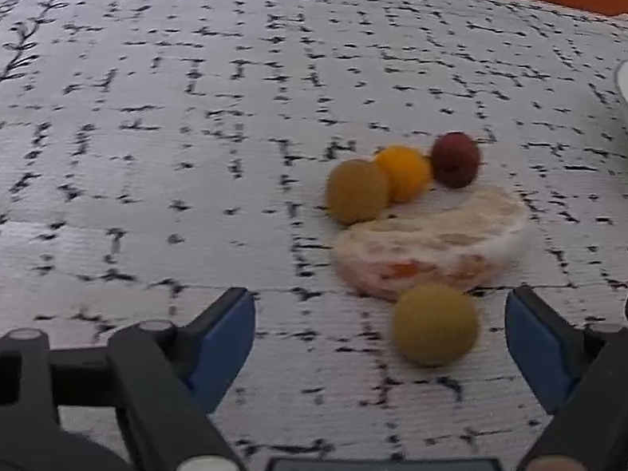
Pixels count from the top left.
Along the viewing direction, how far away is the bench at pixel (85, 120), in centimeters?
Roughly 23.9 cm
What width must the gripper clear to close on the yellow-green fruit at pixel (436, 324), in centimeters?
Roughly 2.8 cm
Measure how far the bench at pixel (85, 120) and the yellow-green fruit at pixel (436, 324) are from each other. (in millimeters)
Roughly 174 mm
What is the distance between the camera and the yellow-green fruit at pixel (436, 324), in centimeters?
Roughly 17.4 cm
